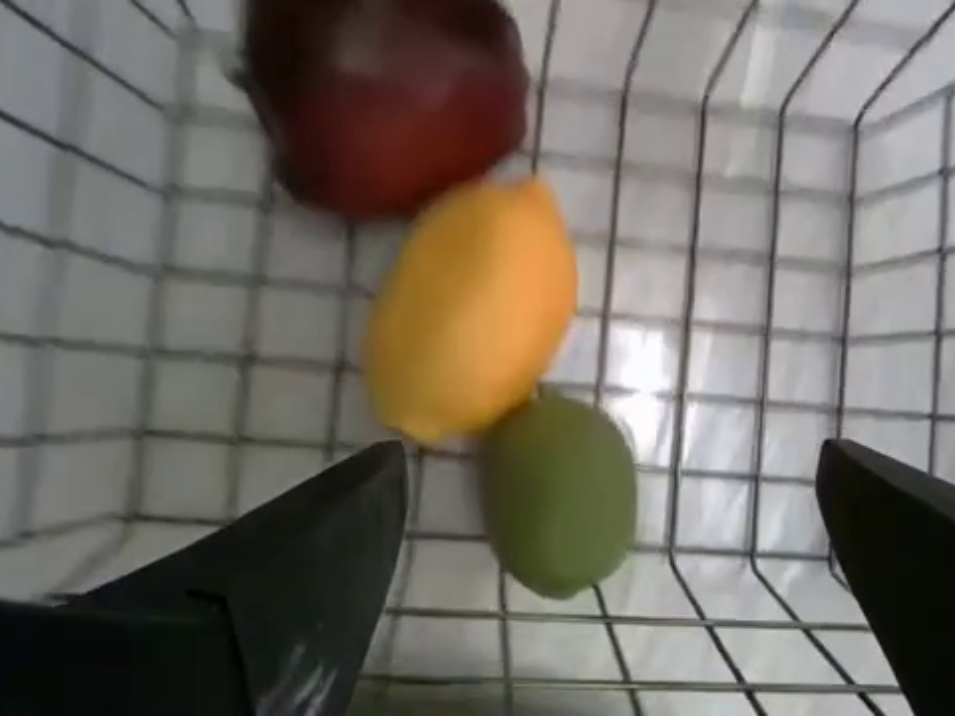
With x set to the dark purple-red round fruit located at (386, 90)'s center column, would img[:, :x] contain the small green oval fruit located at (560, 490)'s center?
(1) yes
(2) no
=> (2)
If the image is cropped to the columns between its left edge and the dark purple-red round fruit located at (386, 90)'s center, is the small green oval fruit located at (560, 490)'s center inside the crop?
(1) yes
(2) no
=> (2)
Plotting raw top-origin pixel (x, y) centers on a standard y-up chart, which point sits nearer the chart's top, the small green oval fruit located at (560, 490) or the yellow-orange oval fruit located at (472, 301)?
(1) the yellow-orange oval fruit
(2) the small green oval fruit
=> (2)
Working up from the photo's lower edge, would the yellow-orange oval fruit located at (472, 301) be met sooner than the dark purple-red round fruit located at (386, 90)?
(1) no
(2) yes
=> (2)
